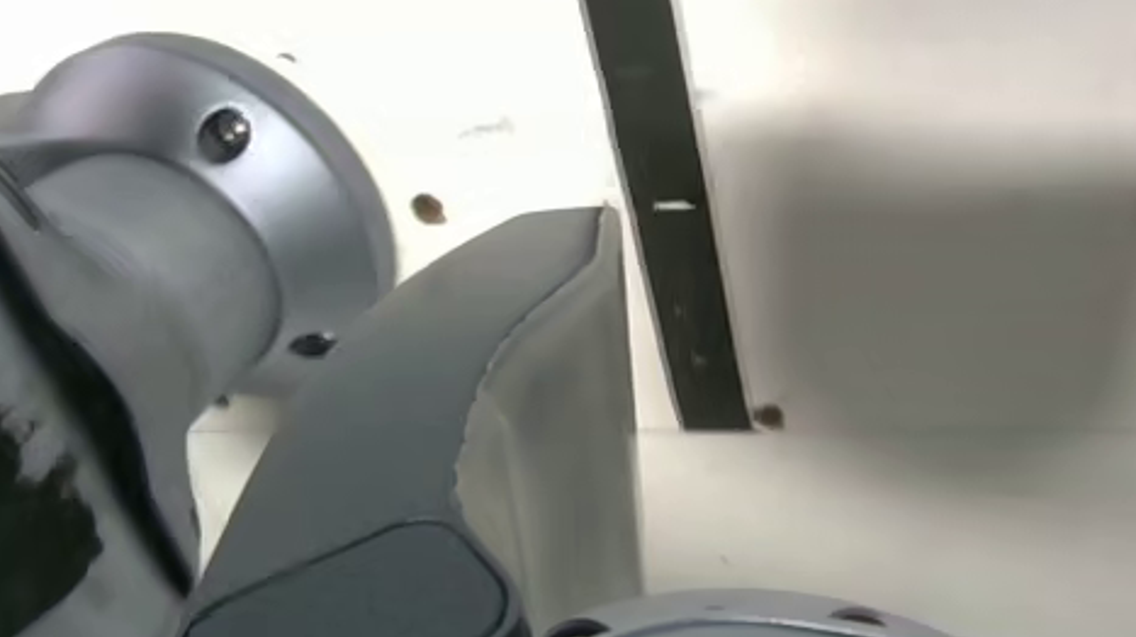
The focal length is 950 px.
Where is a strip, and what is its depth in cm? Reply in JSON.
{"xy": [648, 122], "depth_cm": 21.3}
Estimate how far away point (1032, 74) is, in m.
0.188
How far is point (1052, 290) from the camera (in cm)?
21.2
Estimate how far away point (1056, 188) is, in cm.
19.9
